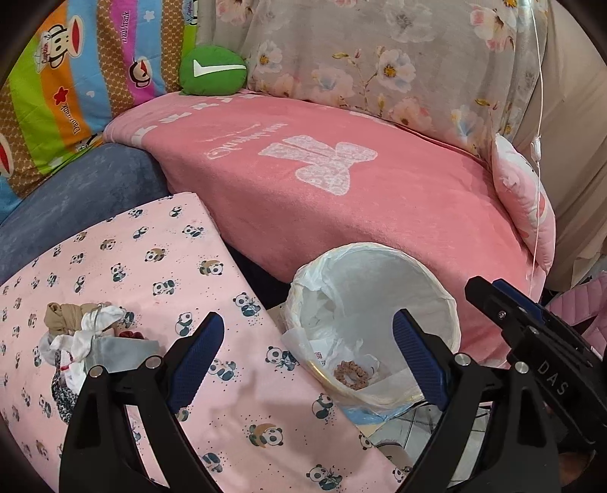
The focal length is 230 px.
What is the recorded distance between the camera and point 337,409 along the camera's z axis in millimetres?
206

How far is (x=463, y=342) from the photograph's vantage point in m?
0.391

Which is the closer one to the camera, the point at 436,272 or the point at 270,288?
the point at 436,272

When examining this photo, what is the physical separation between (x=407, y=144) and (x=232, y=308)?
2.282 ft

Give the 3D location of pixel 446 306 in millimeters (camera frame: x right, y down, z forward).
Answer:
(209, 87, 303)

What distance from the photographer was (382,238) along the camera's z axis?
1.185ft

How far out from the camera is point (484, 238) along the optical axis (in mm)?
394

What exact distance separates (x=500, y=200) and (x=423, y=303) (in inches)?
18.35

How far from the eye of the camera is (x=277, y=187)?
1.313 ft

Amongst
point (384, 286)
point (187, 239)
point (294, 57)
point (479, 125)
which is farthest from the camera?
point (294, 57)

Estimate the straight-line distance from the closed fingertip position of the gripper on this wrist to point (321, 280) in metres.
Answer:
0.171

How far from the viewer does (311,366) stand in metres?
0.223

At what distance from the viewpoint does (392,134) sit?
2.285ft

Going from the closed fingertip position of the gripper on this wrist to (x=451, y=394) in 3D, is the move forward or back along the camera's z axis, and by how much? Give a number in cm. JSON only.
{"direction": "back", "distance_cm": 7.4}

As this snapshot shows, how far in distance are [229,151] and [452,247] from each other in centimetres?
48.6

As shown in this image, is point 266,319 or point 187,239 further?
point 187,239

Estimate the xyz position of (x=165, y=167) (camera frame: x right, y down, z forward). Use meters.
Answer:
(-0.396, -0.223, 0.530)

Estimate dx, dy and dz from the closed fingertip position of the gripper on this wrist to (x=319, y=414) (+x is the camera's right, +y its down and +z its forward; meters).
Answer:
(0.011, 0.136, 0.067)

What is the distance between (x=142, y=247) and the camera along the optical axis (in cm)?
30.4

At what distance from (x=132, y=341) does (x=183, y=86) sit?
115.8 cm

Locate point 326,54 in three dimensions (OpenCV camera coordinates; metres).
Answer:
(0.070, -0.772, 0.687)

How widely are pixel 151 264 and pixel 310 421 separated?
295 mm

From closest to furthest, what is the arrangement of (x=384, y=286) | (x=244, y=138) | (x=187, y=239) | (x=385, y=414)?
(x=385, y=414)
(x=187, y=239)
(x=384, y=286)
(x=244, y=138)

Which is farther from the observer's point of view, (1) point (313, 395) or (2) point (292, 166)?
(2) point (292, 166)

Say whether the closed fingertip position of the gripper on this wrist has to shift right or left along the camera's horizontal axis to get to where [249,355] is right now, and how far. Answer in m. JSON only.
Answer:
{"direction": "left", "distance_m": 0.066}

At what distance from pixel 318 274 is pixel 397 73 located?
2.679 ft

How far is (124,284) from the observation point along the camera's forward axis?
255 millimetres
